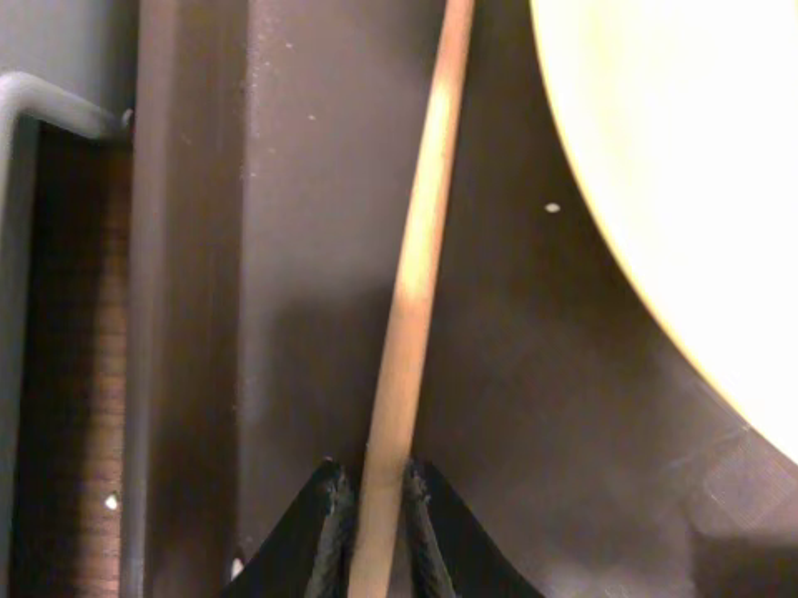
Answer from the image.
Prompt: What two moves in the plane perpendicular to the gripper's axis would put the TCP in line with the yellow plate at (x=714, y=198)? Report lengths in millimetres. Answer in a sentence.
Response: The in-plane displacement from the gripper axis to the yellow plate at (x=714, y=198) amounts to 58 millimetres to the right and 48 millimetres up.

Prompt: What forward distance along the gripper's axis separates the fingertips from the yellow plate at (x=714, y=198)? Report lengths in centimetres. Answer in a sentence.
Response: The yellow plate at (x=714, y=198) lies ahead of the gripper tips, along the gripper axis, by 1.6 centimetres.

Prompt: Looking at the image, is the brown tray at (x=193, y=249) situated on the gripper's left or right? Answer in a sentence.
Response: To bring the tool in line with the brown tray at (x=193, y=249), nudge it left.

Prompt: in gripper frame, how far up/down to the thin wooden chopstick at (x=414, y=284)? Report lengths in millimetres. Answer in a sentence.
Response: In the gripper's own frame, the vertical correction needed to align with the thin wooden chopstick at (x=414, y=284) is 32 millimetres up.

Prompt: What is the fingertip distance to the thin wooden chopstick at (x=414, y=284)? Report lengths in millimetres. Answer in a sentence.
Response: From the fingertips, the distance to the thin wooden chopstick at (x=414, y=284) comes to 37 millimetres.

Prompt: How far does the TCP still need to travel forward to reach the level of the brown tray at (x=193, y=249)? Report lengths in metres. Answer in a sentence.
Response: Looking down the gripper's axis, the fingertips are behind the brown tray at (x=193, y=249) by 0.017 metres.

